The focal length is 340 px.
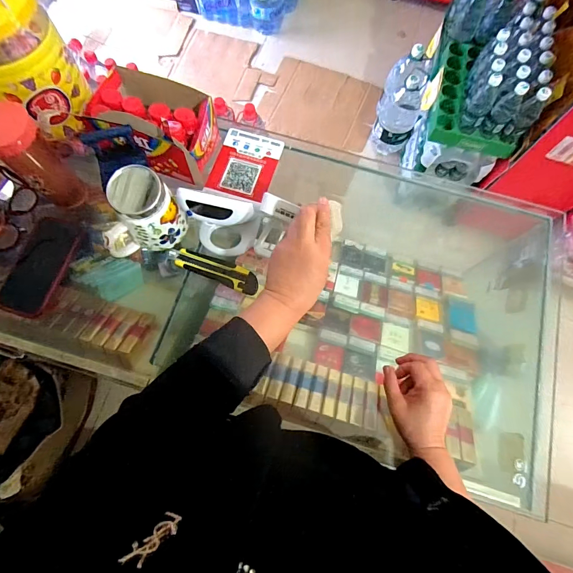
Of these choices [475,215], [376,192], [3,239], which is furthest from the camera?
[376,192]

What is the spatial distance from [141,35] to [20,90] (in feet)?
5.125

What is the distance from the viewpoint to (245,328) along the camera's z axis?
0.405 m

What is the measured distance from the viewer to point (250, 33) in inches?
71.75

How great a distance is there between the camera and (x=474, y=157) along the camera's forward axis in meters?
1.219

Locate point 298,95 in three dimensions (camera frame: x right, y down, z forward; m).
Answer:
(0.058, -0.934, 1.674)

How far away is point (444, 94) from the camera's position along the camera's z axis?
46.81 inches

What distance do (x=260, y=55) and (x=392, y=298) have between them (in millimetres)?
1565

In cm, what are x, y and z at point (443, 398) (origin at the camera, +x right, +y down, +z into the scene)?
(21.9, 15.6, 47.9)

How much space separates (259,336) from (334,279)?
0.423 m

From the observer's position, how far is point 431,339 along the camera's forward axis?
2.359 ft

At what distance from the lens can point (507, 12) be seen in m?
1.115

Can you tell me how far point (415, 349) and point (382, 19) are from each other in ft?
6.135

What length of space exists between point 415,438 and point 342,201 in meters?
1.362

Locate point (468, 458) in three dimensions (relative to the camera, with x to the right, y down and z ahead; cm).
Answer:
(28.7, 27.1, 54.0)

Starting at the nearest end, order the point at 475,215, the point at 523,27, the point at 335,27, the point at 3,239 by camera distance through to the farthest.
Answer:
the point at 3,239
the point at 523,27
the point at 475,215
the point at 335,27

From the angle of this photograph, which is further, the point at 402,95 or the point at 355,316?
the point at 402,95

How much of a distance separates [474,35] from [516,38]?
0.172m

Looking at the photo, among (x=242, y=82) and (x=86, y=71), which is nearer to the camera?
(x=86, y=71)

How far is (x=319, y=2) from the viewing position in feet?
5.985

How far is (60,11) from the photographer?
1.771m

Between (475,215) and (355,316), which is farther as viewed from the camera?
(475,215)

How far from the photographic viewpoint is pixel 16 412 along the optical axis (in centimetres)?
97.1
